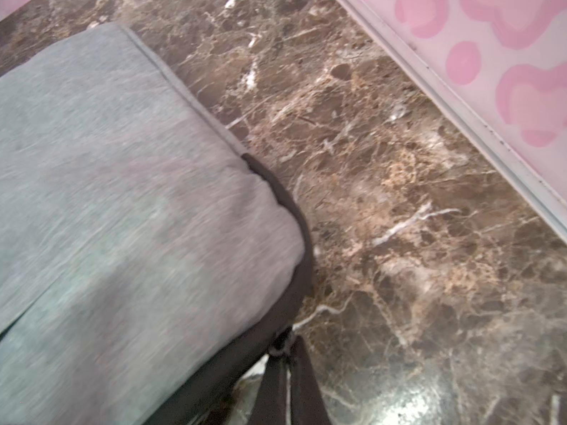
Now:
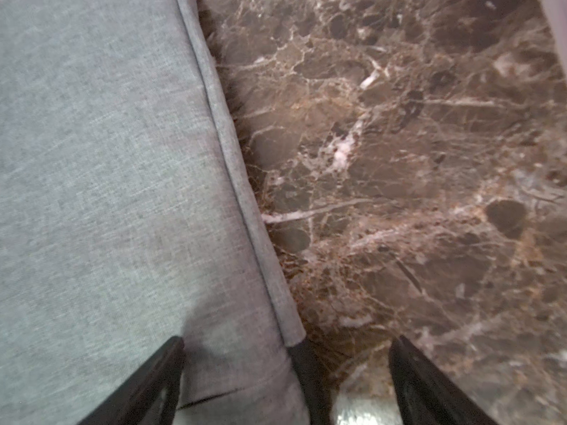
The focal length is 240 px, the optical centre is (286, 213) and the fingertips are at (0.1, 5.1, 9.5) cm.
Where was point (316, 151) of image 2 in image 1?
[236, 85]
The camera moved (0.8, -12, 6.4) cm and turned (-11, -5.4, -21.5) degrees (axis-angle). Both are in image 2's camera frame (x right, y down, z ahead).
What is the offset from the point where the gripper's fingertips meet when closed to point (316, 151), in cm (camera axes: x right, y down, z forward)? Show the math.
Match in image 1: (236, 85)
Lens distortion: small, but non-square pixels can throw off triangulation
Estimated depth ≈ 12.9 cm
Right of the camera ≈ 1.6 cm
Down from the camera ≈ -3.1 cm
From the fingertips = (right, down, depth) − fingertips = (1.6, -3.1, 12.9) − (0.1, 5.1, 9.5) = (1.5, -8.2, 3.4) cm
Between the fingers? no
